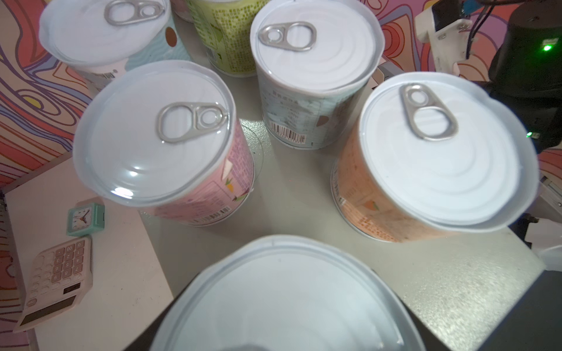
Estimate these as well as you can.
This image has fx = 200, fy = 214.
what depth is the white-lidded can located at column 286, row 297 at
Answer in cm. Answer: about 6.7 cm
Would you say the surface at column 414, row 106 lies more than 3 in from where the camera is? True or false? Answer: true
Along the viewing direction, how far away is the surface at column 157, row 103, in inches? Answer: about 3.9 in
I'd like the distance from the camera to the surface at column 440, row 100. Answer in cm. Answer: about 9.9 cm
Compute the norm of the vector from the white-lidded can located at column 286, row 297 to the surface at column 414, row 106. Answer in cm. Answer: about 10.0 cm
